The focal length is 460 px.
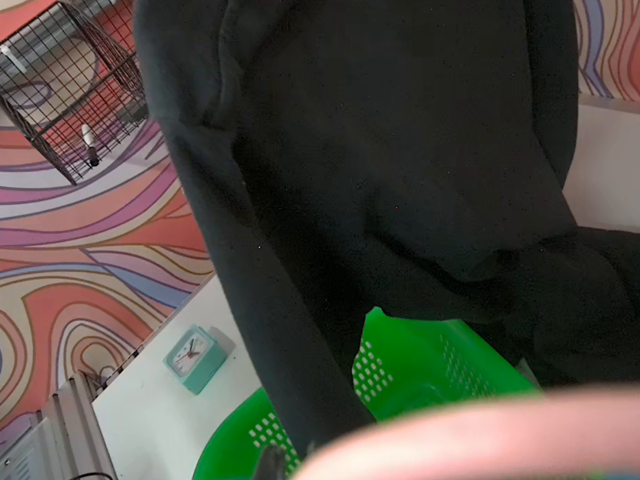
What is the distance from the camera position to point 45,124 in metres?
0.540

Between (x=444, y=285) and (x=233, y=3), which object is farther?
(x=444, y=285)

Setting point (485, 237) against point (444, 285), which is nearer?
point (485, 237)

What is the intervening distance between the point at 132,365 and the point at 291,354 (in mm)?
572

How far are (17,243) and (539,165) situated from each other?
61.5 cm

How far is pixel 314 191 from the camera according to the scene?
0.646ft

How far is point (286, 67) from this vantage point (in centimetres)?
18.3

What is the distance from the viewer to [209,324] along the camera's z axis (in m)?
0.652

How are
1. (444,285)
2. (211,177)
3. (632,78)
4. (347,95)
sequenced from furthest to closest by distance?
(632,78)
(444,285)
(347,95)
(211,177)

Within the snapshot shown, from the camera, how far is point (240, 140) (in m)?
0.167

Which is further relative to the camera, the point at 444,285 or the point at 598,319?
the point at 598,319

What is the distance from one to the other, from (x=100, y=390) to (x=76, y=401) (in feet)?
0.109

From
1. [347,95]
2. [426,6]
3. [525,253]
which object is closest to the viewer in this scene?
[347,95]

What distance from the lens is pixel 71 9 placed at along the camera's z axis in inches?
19.81

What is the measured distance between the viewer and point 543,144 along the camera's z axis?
413mm

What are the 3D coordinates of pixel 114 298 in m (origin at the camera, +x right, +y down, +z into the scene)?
(-0.316, 0.081, 0.699)

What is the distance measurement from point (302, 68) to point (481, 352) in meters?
0.257

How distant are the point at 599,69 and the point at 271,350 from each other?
0.623 m

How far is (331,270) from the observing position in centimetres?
23.4

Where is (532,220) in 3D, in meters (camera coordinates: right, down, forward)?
(0.153, -0.014, 0.342)

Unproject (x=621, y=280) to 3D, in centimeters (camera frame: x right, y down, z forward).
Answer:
(23.8, 2.8, 38.0)

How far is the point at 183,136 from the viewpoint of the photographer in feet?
0.458

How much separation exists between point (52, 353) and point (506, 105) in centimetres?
67.0
